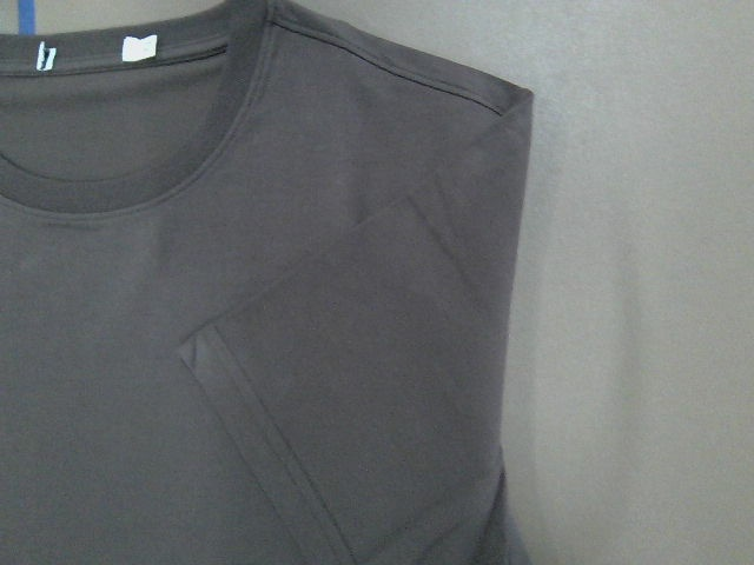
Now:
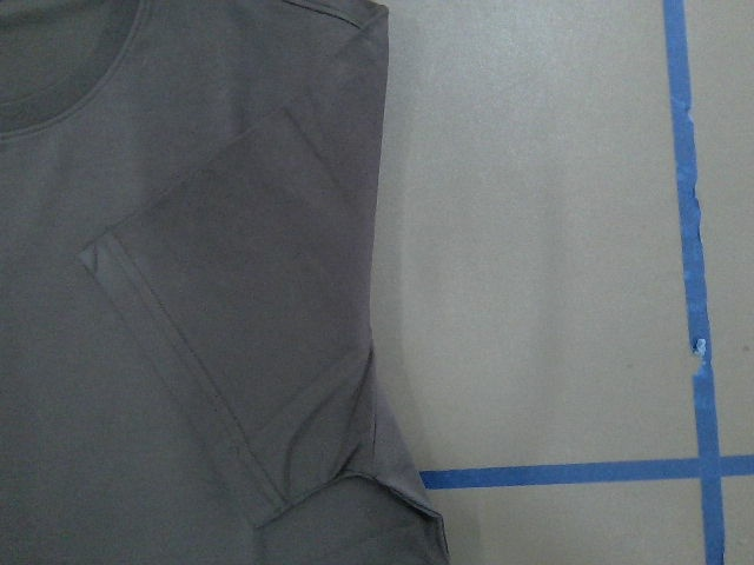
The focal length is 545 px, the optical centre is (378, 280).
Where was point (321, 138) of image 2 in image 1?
[448, 231]
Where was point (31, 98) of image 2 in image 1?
[130, 175]
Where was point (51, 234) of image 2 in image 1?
[146, 324]
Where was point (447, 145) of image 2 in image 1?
[592, 244]
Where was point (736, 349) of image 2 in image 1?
out of view
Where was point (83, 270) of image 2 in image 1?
[180, 365]
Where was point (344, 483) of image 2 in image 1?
out of view
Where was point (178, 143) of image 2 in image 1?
[289, 230]
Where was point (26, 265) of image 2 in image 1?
[118, 356]
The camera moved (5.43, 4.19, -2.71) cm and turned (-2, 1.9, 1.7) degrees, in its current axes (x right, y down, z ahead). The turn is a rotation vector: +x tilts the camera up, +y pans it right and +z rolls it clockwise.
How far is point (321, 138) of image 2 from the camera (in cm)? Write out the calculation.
In image 1: (448, 231)
Lens distortion: small
Without the rotation = (448, 231) rotated by (2, -1.9, -1.7) degrees = (428, 210)
Shift in x = 428 − 321 = 107 px
Pixels from centre = 428 − 378 = 50 px
Depth = (focal length × move right − pixels from centre × move ahead) / shift = (545 × 5.43 − 50 × (-2.71)) / 107 = (2959.35 − (-135.5)) / 107 = 3094.85 / 107 = 28.9 cm
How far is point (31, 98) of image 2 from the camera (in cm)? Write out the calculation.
In image 1: (130, 175)
Lens distortion: small
Without the rotation = (130, 175) rotated by (2, -1.9, -1.7) degrees = (103, 161)
Shift in x = 103 − 31 = 72 px
Pixels from centre = 103 − 378 = -275 px
Depth = (focal length × move right − pixels from centre × move ahead) / shift = (545 × 5.43 − (-275) × (-2.71)) / 72 = (2959.35 − 745.25) / 72 = 2214.1 / 72 = 30.8 cm
